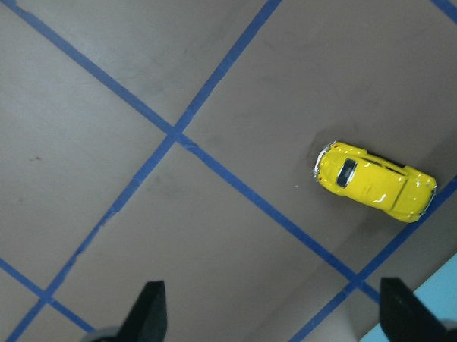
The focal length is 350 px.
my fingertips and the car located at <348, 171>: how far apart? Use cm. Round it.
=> 17 centimetres.
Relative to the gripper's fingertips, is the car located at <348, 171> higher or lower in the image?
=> Higher.
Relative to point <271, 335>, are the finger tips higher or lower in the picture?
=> Higher.
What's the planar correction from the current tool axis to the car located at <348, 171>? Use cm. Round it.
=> Right: 8 centimetres and up: 4 centimetres.
